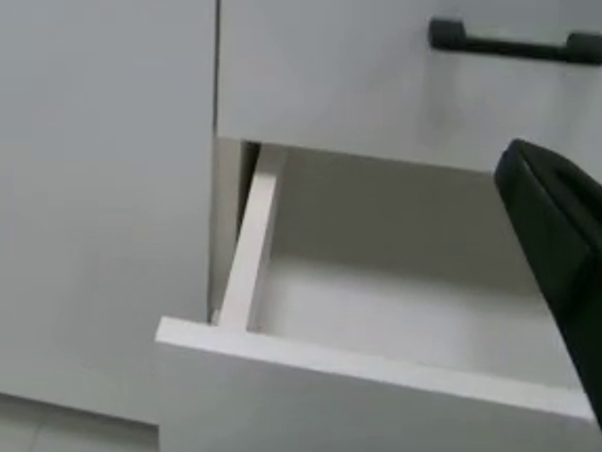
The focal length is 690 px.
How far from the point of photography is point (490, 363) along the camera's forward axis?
2.008 ft

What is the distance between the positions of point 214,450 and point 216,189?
0.21 meters

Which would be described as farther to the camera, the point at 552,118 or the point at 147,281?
the point at 147,281

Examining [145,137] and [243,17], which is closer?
[243,17]

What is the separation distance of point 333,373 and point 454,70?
21.6 cm

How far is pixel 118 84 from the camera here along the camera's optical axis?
0.49 meters

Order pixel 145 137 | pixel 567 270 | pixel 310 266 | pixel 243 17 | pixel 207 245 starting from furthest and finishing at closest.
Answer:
pixel 310 266 → pixel 207 245 → pixel 145 137 → pixel 243 17 → pixel 567 270

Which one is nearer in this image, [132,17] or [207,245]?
[132,17]

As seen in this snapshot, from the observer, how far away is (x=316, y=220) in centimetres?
70.6

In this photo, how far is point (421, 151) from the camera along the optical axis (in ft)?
1.67

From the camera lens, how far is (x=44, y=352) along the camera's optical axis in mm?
714

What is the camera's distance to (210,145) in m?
0.52

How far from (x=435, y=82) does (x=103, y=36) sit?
229 mm

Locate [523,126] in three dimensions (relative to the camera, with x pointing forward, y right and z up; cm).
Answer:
(49.1, 14.7, 6.8)

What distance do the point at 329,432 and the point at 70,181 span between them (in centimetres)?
29.5

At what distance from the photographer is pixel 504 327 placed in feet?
2.11

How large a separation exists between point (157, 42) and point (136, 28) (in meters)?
0.02

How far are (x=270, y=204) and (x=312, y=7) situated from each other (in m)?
0.15

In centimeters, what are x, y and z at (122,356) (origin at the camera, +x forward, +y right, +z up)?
(70.3, -18.9, -13.7)

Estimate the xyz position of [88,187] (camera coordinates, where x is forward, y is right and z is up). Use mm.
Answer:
(555, -179, 32)

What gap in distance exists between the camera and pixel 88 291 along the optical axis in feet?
2.10

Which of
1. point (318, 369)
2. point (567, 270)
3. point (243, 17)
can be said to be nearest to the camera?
point (567, 270)

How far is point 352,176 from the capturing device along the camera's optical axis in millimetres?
754
